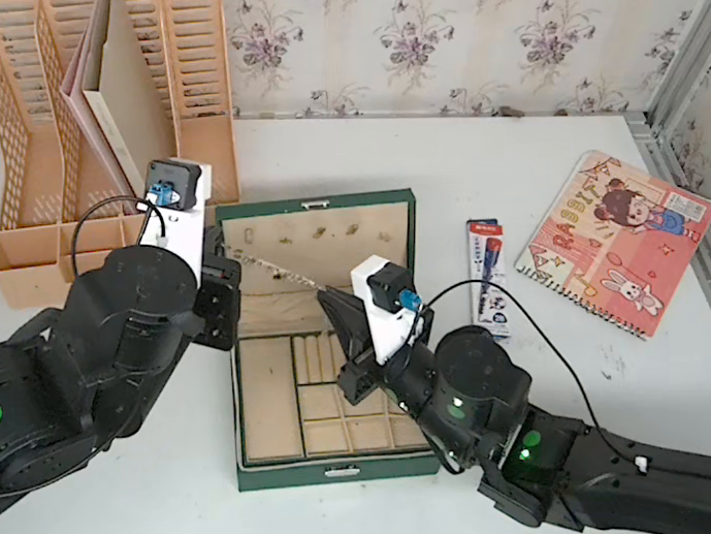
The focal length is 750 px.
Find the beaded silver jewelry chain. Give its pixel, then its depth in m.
(284, 248), 0.885 m
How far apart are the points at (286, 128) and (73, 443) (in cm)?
85.5
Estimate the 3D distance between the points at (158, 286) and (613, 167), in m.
0.939
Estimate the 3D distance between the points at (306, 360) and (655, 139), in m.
0.764
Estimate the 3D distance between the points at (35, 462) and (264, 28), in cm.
85.0
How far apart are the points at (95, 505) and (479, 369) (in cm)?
85.1
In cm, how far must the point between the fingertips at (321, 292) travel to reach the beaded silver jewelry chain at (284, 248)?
14.1
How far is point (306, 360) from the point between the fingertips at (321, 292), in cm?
18.0
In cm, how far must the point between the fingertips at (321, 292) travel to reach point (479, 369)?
20.8
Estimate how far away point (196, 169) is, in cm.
52.5
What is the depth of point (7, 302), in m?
0.994
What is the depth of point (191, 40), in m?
1.107
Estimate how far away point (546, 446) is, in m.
0.609
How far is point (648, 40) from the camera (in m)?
1.175
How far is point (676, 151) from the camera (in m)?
1.256
